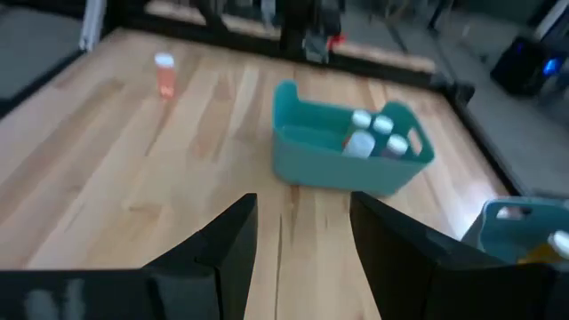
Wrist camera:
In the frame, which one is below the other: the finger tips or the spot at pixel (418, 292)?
the spot at pixel (418, 292)

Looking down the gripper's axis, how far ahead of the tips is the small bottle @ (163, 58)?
35.8 centimeters

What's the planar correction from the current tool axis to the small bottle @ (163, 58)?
left by 19.0 centimeters and up by 4.4 centimeters

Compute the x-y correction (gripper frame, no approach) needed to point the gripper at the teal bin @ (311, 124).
right by 3.3 centimeters and down by 5.3 centimeters

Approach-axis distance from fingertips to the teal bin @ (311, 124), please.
34.4 centimeters

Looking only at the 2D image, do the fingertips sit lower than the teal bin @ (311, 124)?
yes

